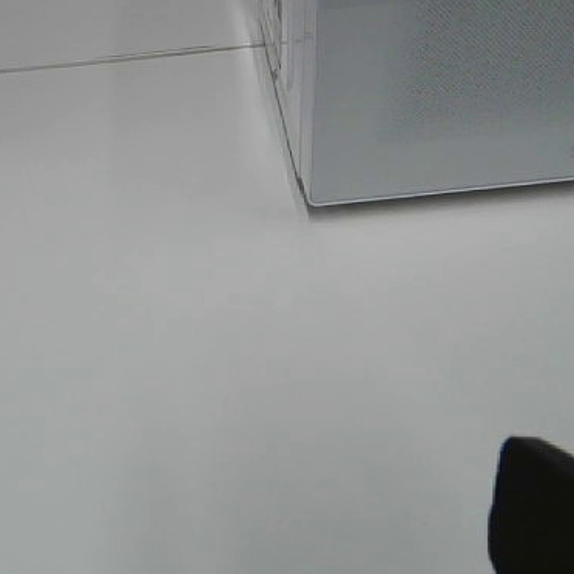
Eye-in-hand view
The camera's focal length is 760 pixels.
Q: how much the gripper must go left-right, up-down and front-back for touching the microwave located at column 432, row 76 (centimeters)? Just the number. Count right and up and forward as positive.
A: 14.9, 3.4, 36.3
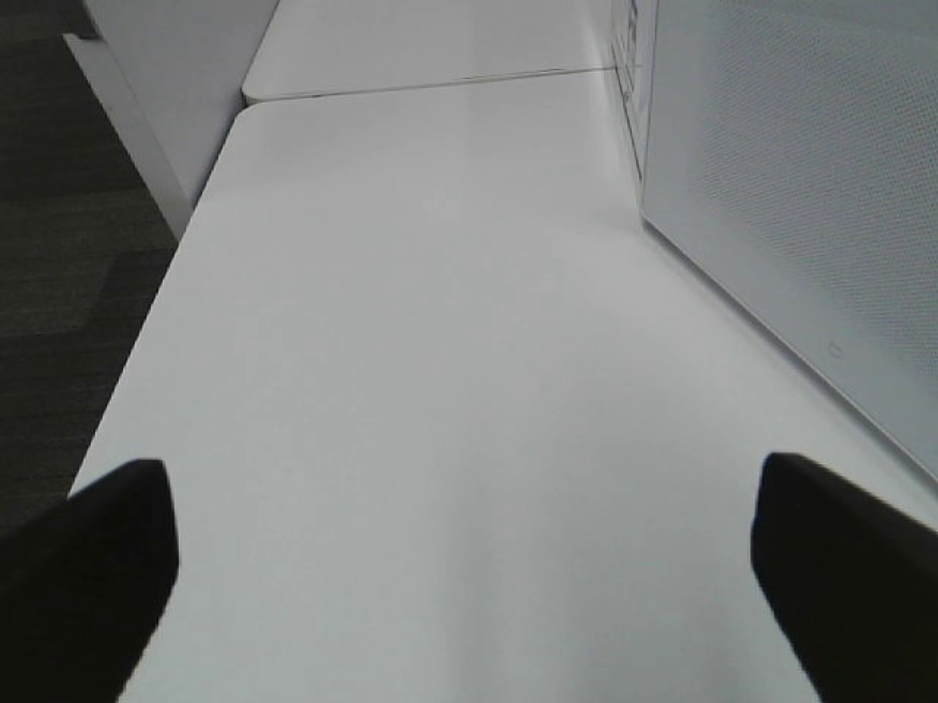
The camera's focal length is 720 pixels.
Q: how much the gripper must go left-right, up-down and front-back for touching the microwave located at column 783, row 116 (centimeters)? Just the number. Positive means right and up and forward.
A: 16.1, 3.9, 26.9
